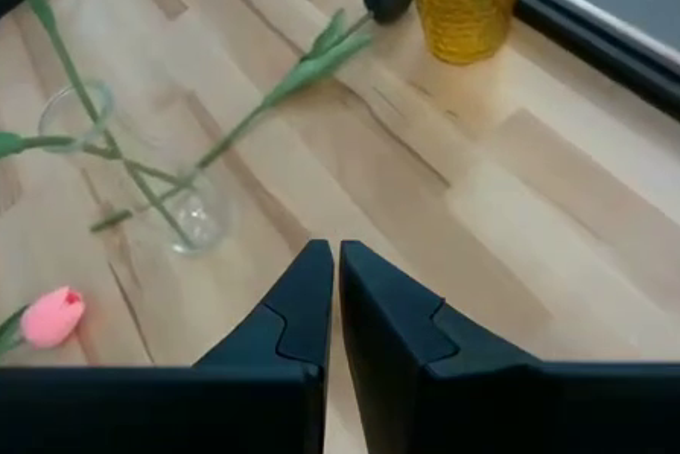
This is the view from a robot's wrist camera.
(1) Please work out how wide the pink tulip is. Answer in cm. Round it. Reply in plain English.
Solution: For the pink tulip, the width is 3 centimeters.
